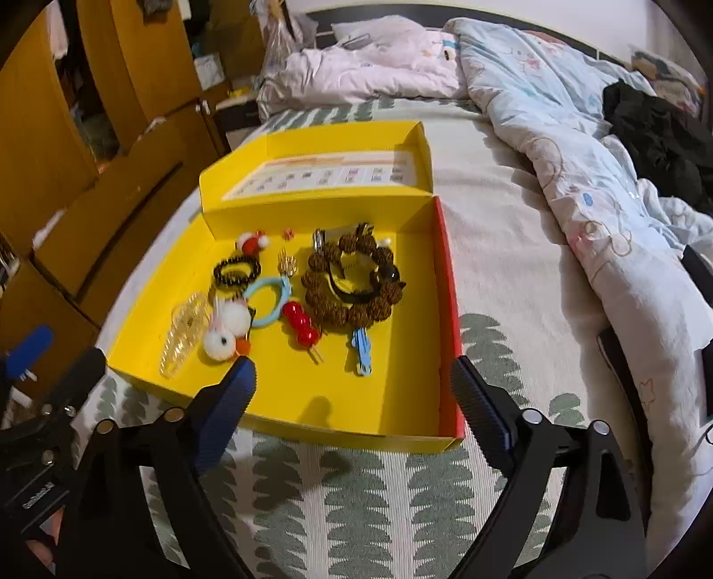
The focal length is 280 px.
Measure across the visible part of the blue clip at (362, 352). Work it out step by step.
Physical span ≈ 4.1 cm
Endpoints: (357, 328), (368, 375)
Apparent span = sqrt((368 - 357)^2 + (375 - 328)^2) = 48 px
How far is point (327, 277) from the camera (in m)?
0.268
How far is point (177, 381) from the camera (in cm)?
22.8
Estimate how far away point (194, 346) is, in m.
0.252
